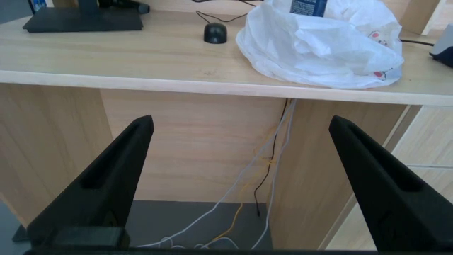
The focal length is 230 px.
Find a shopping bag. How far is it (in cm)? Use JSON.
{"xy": [322, 46], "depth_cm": 26.4}
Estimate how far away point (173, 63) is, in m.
0.383
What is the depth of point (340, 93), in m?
0.342
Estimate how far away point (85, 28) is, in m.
0.484
